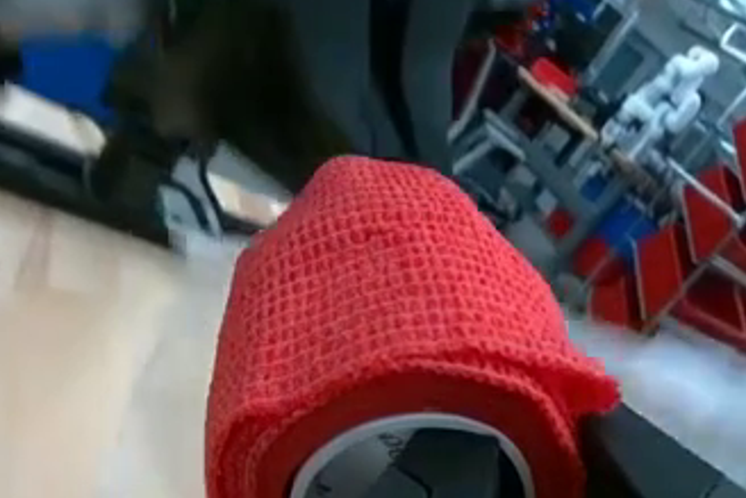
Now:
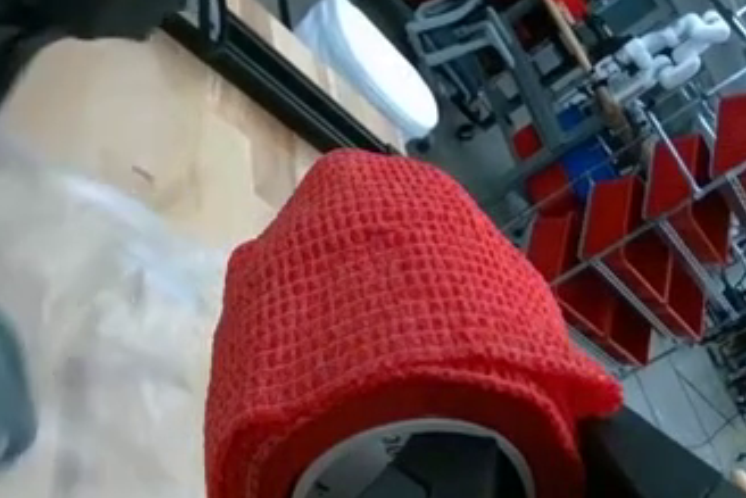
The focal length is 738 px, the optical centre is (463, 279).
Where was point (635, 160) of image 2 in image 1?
[669, 207]
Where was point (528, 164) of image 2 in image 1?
[567, 242]
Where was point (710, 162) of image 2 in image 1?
[742, 187]
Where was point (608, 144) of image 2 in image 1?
[639, 200]
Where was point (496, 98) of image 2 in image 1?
[519, 191]
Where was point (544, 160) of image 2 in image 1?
[581, 234]
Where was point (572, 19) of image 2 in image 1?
[565, 97]
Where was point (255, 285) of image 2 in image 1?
on the gripper
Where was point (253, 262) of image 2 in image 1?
on the gripper
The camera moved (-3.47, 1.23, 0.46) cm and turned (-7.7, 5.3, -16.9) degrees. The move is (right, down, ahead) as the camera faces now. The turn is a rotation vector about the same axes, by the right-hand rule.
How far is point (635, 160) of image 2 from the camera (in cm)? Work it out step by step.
In image 1: (669, 207)
Lens distortion: small
Corrected for the turn = (669, 207) rotated by (7.7, -5.3, 16.9) degrees = (627, 163)
Parallax in x = 627 − 635 = -8 px, too small to triangulate
Estimated depth ≈ 337.3 cm
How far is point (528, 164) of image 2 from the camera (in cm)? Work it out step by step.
In image 1: (567, 242)
Lens distortion: small
Corrected for the turn = (567, 242) rotated by (7.7, -5.3, 16.9) degrees = (521, 166)
Parallax in x = 521 − 528 = -7 px, too small to triangulate
Estimated depth ≈ 357.8 cm
